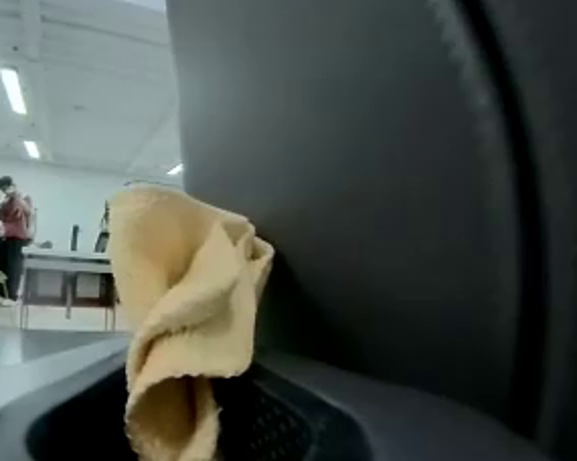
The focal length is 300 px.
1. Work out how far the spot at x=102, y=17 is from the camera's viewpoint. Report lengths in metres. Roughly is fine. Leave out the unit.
1.95
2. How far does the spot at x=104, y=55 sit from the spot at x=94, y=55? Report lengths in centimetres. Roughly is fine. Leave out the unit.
12
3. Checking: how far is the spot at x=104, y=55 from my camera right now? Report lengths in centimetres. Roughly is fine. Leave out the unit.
248
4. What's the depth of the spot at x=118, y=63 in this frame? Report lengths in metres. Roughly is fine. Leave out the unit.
2.68
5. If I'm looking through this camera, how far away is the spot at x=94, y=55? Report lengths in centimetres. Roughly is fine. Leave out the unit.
245
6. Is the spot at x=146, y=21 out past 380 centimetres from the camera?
No
